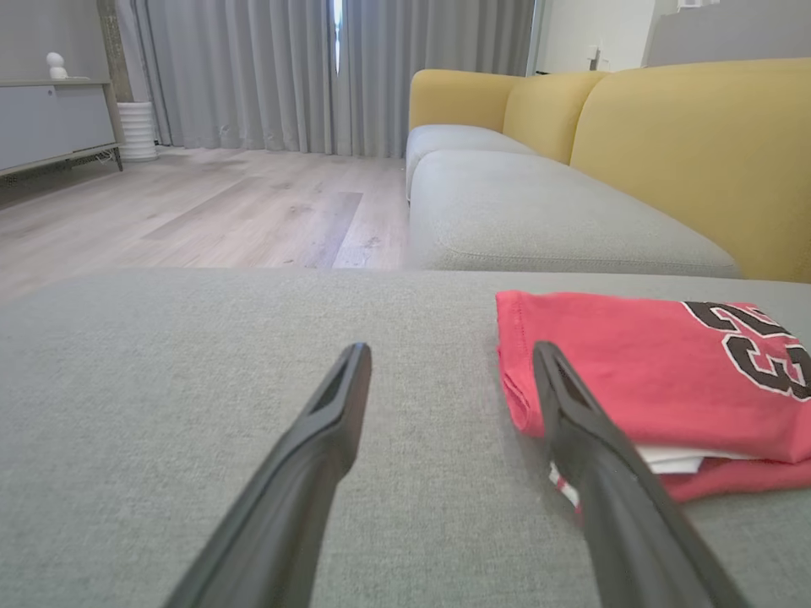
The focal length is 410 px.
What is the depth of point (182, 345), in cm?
28.4
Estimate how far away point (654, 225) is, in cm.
75.0
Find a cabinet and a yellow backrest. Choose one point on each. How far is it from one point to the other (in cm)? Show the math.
Cabinet: at (1, 127), depth ≈ 157.9 cm
Yellow backrest: at (754, 152), depth ≈ 72.7 cm
Gap across the image ≈ 245.3 cm
Depth gap = 157.9 − 72.7 = 85.2 cm
Straight-line distance = √(gap across the image² + depth gap²) = √(245.3² + 85.2²) = 259.7 cm
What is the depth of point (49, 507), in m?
0.175
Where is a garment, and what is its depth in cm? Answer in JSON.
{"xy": [670, 372], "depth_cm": 23.2}
